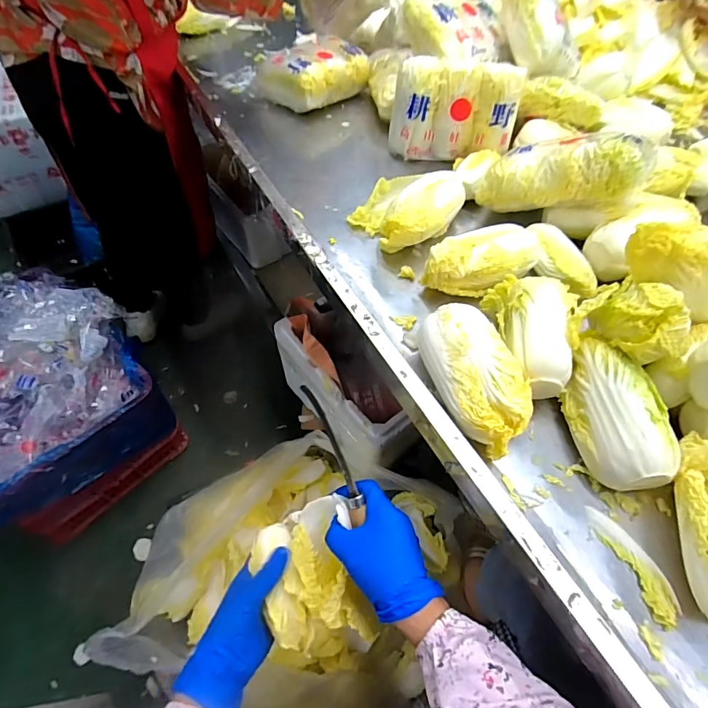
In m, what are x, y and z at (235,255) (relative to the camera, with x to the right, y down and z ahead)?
(-0.377, -0.315, 1.356)

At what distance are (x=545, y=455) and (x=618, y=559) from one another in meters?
0.10

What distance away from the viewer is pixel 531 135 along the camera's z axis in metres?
0.69

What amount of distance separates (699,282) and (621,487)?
20.9 cm

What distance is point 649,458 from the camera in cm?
35.4

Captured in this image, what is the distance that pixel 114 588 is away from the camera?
1.02 m

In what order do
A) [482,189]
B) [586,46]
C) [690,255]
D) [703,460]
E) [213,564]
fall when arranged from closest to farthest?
[703,460] < [690,255] < [482,189] < [213,564] < [586,46]

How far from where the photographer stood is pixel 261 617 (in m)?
0.42

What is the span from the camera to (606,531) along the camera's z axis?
37.3cm

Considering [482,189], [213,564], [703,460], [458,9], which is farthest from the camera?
[213,564]

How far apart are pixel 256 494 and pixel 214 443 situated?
1.388 feet

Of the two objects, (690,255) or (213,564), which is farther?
(213,564)

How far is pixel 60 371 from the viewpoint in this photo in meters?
0.97

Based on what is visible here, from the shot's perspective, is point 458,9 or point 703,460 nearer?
point 703,460

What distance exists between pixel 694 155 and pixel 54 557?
1594 millimetres

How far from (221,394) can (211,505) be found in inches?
20.22

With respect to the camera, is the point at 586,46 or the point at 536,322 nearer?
the point at 536,322

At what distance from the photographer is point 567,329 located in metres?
0.41

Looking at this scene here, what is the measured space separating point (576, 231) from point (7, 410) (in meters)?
1.19

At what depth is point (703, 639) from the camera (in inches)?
12.96

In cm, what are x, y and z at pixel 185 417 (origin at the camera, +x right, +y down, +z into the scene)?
(-52.2, 19.7, 131.7)

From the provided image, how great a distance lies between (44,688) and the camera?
92.8 cm

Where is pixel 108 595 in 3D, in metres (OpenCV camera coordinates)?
(-0.588, 0.577, 1.017)
